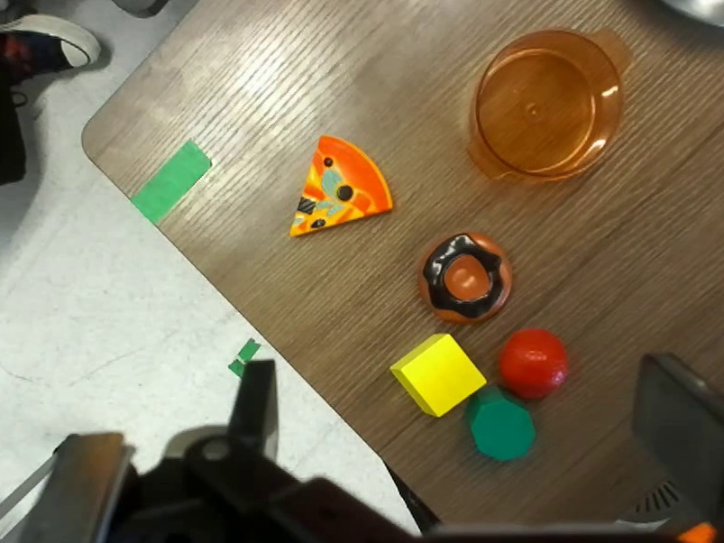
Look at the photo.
Q1. Would you say the green block @ [499, 417] is wider than 0.66 inches?
[A] No
[B] Yes
A1. [B]

Q2. Is the yellow block @ [438, 376] too wide to fit in a gripper that opens to 1.2 inches?
[A] Yes
[B] No
A2. [A]

Q3. Is the width of the red ball @ [535, 365] shorter than 0.67 inches?
[A] Yes
[B] No
A3. [B]

Q4. Should the red ball @ [535, 365] be slid right or left to be centred horizontally, assuming the camera doesn't move?
[A] right
[B] left
A4. [B]

Q5. Imagine sliding the yellow block @ [438, 376] to where the red ball @ [535, 365] is: how far left/right, up/down and forward/back does it go, by the camera's axes?
[A] 2 inches left, then 0 inches up, then 1 inch back
[B] 2 inches right, then 0 inches up, then 1 inch back
A5. [B]

